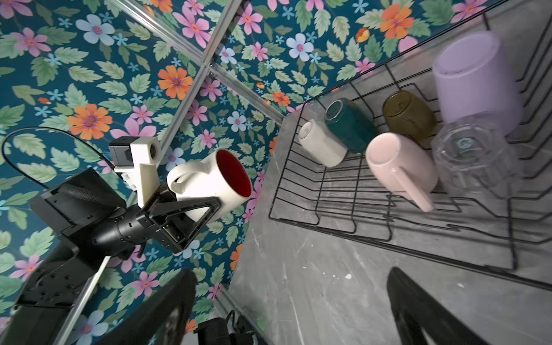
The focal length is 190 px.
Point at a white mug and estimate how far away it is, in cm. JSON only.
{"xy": [215, 176], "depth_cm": 25.8}
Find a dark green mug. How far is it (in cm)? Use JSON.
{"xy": [348, 122], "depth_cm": 39.3}
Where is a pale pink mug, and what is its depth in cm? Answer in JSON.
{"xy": [401, 166], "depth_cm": 27.0}
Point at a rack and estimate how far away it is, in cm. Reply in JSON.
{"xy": [491, 237], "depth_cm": 25.9}
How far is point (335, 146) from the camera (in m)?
0.47
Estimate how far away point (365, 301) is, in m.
0.35
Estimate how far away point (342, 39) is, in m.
0.56
